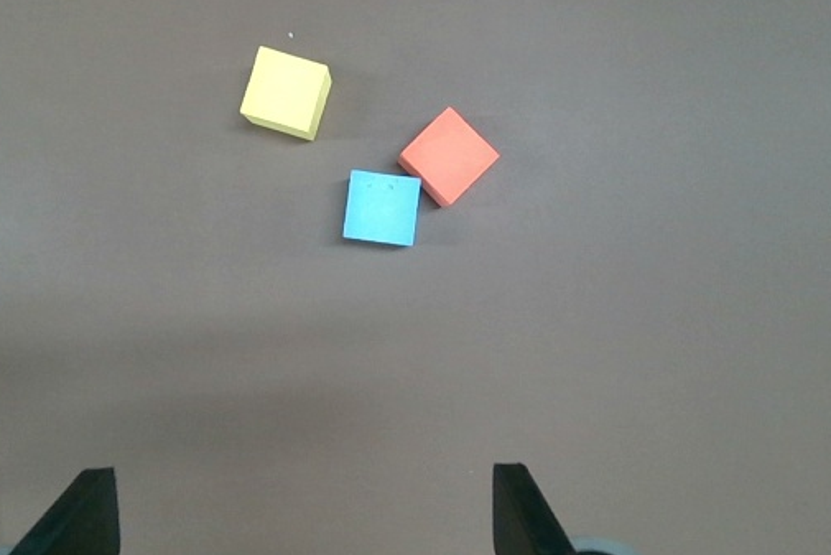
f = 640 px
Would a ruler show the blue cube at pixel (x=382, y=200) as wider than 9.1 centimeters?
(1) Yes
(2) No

(2)

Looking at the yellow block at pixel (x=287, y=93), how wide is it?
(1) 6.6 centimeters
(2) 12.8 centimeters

(1)

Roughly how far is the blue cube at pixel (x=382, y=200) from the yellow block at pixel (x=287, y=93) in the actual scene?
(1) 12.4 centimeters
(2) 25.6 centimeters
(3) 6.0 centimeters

(1)

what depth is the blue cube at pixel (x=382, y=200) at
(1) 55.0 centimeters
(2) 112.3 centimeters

(1)

